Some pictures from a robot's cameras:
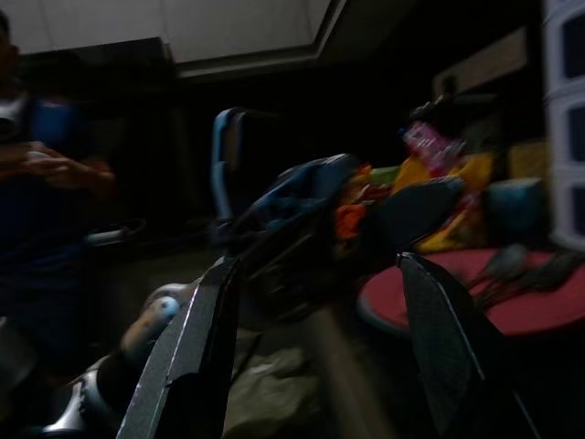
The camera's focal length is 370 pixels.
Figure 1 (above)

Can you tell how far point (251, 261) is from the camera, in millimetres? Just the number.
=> 183
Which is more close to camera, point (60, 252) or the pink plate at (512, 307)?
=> pink plate at (512, 307)
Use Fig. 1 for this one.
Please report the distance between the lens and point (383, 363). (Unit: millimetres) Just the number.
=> 332
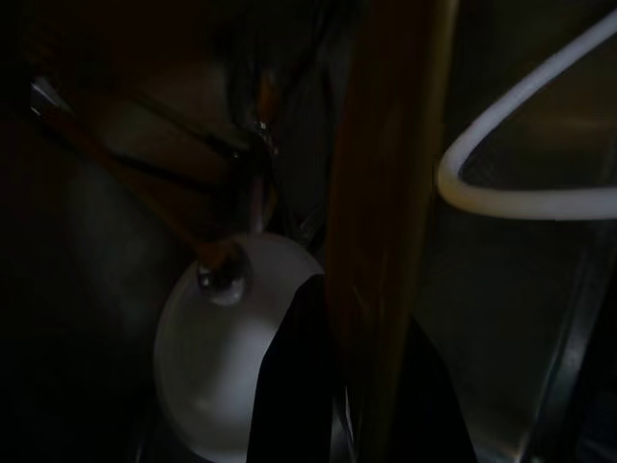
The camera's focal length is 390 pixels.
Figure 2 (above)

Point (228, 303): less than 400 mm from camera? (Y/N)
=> Y
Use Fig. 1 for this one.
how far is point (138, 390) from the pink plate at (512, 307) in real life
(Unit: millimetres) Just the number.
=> 343
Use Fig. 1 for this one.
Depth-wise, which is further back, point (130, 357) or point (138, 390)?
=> point (130, 357)
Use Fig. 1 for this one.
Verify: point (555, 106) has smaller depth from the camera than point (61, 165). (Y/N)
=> Y
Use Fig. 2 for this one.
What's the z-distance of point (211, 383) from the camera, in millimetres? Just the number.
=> 203
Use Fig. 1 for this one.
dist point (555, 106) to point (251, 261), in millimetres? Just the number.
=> 527
